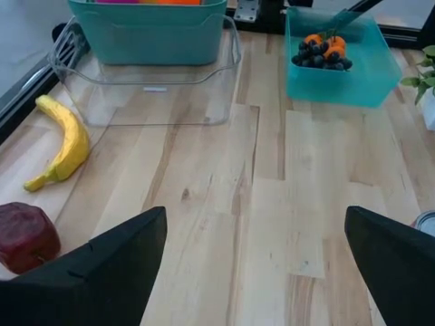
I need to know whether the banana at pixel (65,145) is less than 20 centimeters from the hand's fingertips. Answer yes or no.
No
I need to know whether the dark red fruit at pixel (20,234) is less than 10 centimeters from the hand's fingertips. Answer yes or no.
No
